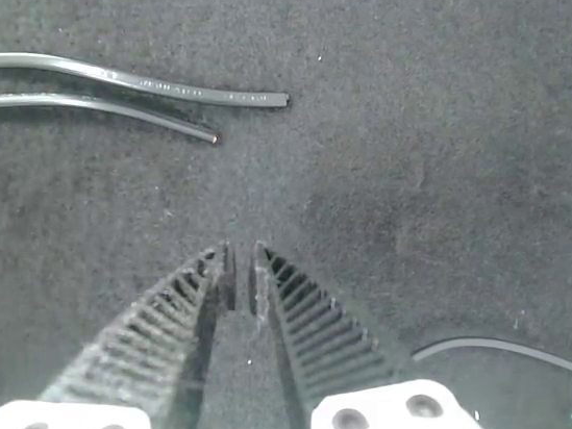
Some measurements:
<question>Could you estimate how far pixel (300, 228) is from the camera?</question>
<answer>0.157 m, roughly.</answer>
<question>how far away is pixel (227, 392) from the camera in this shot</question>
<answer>Pixel (227, 392) sits about 0.161 m away.</answer>
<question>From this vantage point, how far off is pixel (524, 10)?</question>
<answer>It's about 0.150 m away.</answer>
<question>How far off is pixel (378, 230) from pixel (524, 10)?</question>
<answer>That's roughly 0.085 m.</answer>
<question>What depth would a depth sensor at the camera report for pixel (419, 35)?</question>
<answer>0.151 m.</answer>
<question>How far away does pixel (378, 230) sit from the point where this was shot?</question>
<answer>Its depth is about 0.156 m.</answer>
